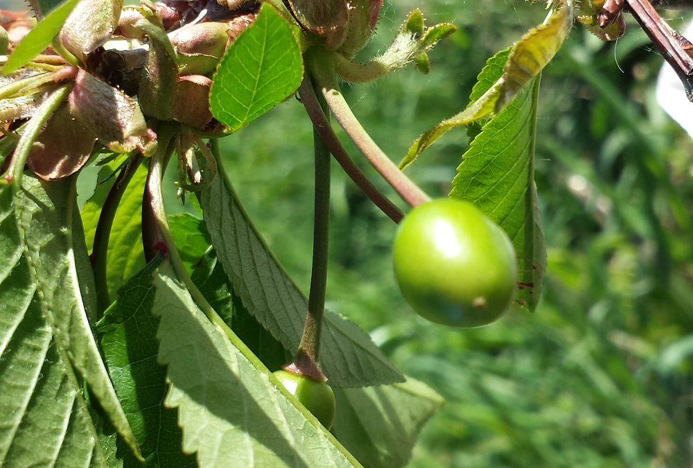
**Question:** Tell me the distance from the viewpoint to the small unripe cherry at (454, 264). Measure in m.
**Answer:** 0.106

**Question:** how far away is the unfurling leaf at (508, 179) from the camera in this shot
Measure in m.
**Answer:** 0.138

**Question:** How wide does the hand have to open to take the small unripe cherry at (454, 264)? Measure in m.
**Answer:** 0.012

